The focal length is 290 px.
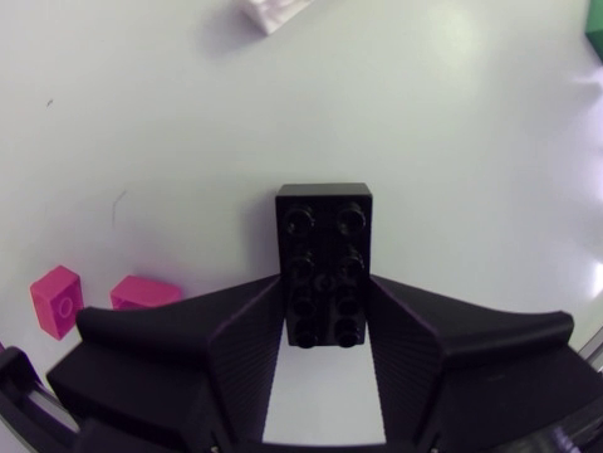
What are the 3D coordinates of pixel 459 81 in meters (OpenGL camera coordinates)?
(0.068, 0.063, -0.099)

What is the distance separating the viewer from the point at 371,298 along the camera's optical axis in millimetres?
95

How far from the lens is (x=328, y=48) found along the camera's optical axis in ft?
0.32

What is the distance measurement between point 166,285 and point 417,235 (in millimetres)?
121

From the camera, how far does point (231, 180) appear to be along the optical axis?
0.11 meters

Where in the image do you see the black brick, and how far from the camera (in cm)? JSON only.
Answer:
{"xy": [325, 246], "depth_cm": 10.0}

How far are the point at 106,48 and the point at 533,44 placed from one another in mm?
218

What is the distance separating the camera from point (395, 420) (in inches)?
2.48

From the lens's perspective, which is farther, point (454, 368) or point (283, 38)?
point (283, 38)

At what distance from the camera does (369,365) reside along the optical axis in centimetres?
14.7

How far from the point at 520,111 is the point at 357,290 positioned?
0.385ft

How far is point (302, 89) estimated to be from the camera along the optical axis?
103mm

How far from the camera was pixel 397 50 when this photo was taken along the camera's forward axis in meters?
0.10

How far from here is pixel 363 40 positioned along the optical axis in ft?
0.31

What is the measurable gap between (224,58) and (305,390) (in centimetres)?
17.9

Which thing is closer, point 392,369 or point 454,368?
point 454,368

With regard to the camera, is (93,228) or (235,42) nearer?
(235,42)

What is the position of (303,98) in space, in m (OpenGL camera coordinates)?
(0.000, 0.050, -0.104)
